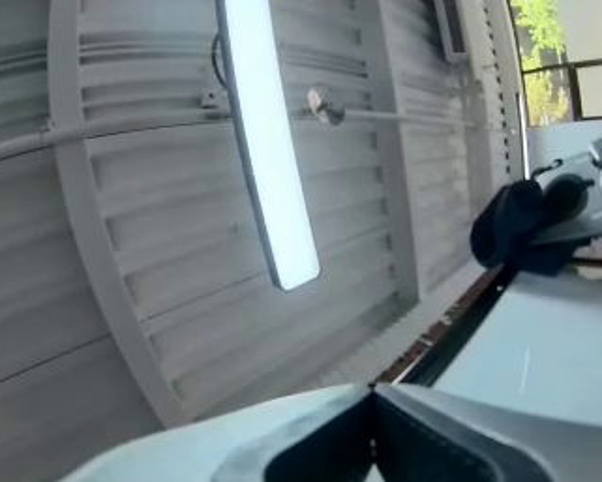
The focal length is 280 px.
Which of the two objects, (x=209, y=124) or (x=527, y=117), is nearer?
(x=209, y=124)

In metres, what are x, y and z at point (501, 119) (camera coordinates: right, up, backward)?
(2.921, 1.897, -3.395)

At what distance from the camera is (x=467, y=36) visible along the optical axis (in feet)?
6.209

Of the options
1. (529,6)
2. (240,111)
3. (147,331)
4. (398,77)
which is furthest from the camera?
(529,6)

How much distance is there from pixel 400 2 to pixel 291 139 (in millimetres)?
2005

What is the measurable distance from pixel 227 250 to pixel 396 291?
134.9cm

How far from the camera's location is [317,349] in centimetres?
161.2

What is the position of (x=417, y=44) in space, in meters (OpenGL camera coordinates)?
(0.906, 1.689, -1.987)

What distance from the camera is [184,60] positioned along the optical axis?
1.102m

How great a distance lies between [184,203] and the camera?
3.815 feet

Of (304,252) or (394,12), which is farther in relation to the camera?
(394,12)

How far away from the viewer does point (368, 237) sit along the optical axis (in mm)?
1831

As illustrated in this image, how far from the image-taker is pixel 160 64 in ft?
3.445

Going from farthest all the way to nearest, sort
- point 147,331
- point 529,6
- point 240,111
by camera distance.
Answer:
point 529,6 → point 147,331 → point 240,111

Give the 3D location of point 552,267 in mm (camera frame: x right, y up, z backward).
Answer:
(241, -25, -207)

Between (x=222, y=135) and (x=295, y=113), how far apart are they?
431mm

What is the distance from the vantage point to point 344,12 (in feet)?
5.185

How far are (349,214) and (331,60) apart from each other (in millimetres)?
953

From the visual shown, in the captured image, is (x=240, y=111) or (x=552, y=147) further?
(x=552, y=147)

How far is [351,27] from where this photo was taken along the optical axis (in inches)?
64.15

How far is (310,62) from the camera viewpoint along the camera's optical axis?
1.474 meters

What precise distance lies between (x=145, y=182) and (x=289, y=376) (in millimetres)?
1185

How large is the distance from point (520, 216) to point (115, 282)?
103.7 cm
